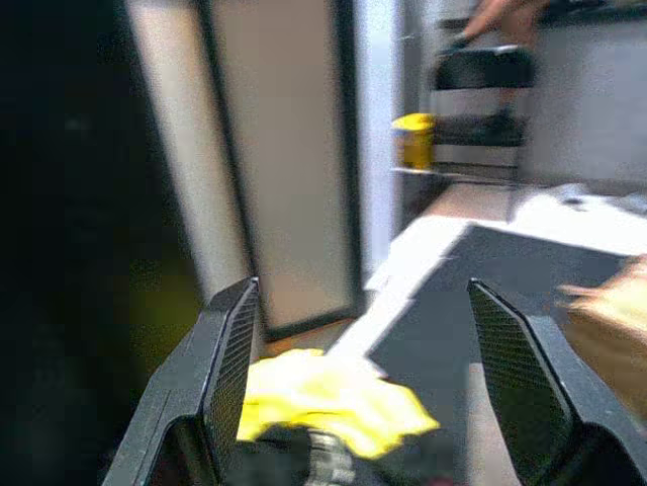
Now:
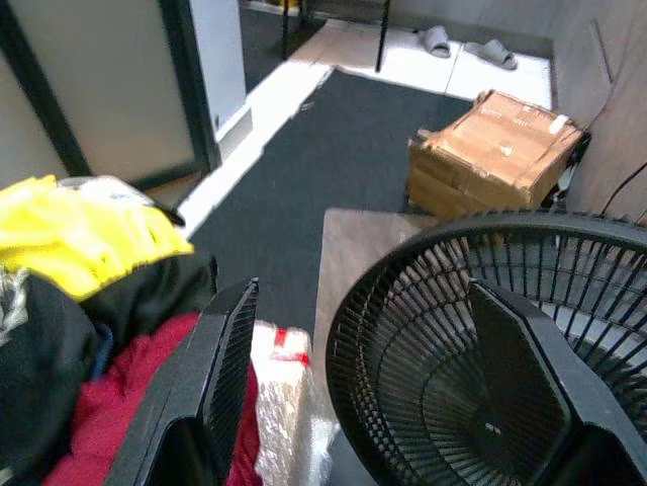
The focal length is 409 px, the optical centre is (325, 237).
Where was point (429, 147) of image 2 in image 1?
[584, 307]
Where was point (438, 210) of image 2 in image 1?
[600, 373]
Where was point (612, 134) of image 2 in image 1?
out of view
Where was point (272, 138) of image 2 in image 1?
[415, 288]
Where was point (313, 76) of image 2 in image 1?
[450, 230]
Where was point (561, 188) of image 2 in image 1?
out of view
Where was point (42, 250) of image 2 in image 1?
[334, 416]
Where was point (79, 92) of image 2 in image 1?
[276, 255]
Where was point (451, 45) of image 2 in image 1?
[586, 199]
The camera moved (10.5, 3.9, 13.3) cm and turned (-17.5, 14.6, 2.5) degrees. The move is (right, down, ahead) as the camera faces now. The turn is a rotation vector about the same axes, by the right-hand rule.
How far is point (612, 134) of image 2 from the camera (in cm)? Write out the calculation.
In image 1: out of view, so can't triangulate
Depth ≈ 85.0 cm
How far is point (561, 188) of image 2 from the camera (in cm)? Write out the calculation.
In image 1: out of view, so can't triangulate
Depth ≈ 97.6 cm
